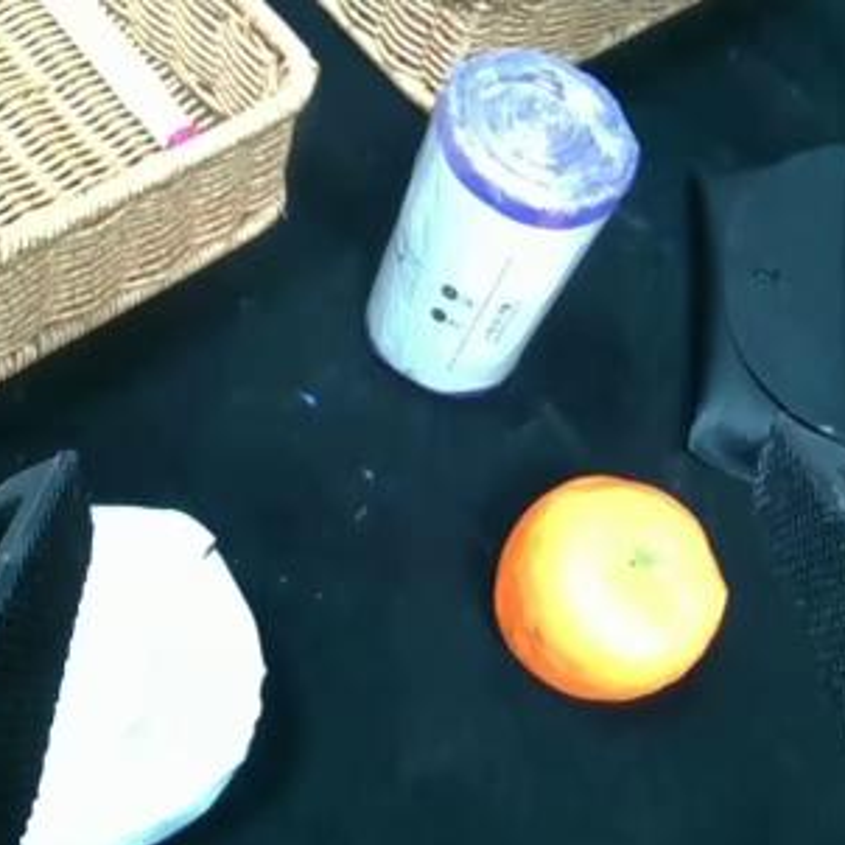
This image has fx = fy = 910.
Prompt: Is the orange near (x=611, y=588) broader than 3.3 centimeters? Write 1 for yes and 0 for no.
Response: 1

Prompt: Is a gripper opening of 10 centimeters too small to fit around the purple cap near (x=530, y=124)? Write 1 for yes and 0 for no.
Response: 0

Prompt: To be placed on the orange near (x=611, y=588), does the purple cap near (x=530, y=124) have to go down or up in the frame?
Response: down

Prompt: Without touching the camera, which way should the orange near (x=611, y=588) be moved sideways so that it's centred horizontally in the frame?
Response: left

